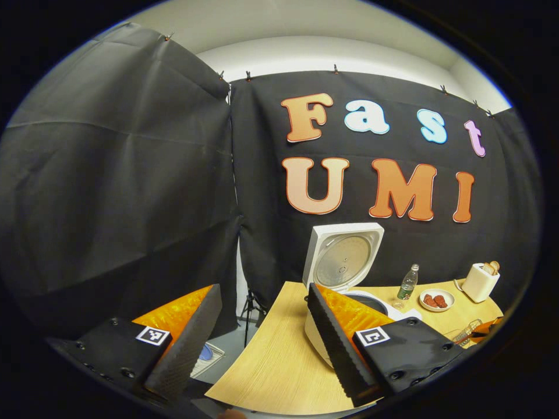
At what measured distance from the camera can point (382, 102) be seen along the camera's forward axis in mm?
716

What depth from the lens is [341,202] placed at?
2.822 ft

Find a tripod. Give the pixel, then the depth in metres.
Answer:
[249,308], 1.186 metres

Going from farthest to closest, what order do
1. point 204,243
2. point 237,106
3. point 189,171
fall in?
point 237,106
point 204,243
point 189,171

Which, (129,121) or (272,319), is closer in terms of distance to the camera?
(129,121)

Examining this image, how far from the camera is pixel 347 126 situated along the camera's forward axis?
2.638 feet

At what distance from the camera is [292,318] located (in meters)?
0.57

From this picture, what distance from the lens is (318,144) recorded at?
0.86 meters

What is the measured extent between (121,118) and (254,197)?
79.5 centimetres

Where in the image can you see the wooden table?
(268,361)

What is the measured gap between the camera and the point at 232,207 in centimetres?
100.0

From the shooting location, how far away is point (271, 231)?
3.491 feet

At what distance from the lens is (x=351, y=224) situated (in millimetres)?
473

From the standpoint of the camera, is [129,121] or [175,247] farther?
[175,247]

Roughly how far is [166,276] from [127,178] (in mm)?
378

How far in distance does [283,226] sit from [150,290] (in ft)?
2.44

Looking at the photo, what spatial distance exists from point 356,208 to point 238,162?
681mm

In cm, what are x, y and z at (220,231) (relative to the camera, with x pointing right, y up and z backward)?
(-28.6, -12.4, -86.4)

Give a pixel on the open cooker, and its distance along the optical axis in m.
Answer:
[345,259], 0.499 m

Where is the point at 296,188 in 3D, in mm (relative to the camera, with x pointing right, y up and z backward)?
(87, 121, -925)
